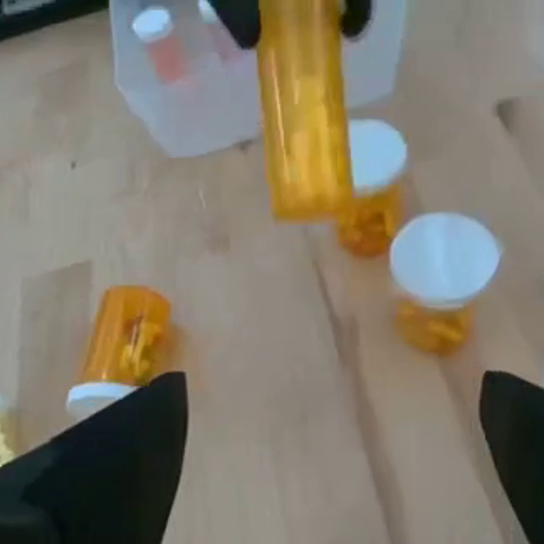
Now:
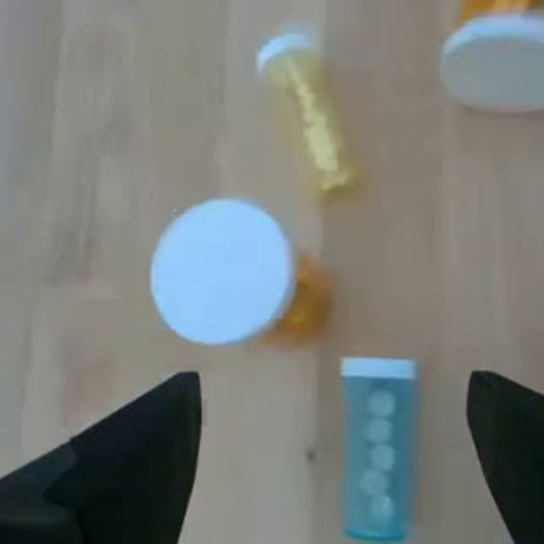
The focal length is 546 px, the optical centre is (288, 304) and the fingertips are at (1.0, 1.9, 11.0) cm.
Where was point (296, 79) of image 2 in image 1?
out of view
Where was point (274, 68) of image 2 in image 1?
out of view
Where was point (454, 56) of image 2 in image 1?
[74, 406]
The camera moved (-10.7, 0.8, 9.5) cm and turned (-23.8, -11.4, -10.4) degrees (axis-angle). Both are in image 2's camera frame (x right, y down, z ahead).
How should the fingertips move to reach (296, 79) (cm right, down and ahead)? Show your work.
Match in image 1: out of view, so can't triangulate
Depth by eye ≈ 22.1 cm
Right of the camera = (x - centre x) * depth / focal length = (296 - 288) * 22.1 / 546 = 0.3 cm
Down from the camera = (y - centre y) * depth / focal length = (79 - 304) * 22.1 / 546 = -9.1 cm
Offset = (right, down, depth) - fingertips = (0.3, -9.1, 22.1) - (1.0, 1.9, 11.0) = (-0.7, -11.0, 11.1) cm
Would the fingertips close on that exact spot? no
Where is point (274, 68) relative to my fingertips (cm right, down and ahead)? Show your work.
Match in image 1: out of view, so can't triangulate
Depth by eye ≈ 21.7 cm
Right of the camera = (x - centre x) * depth / focal length = (274 - 288) * 21.7 / 546 = -0.6 cm
Down from the camera = (y - centre y) * depth / focal length = (68 - 304) * 21.7 / 546 = -9.4 cm
Offset = (right, down, depth) - fingertips = (-0.6, -9.4, 21.7) - (1.0, 1.9, 11.0) = (-1.6, -11.3, 10.7) cm
Would the fingertips close on that exact spot? no
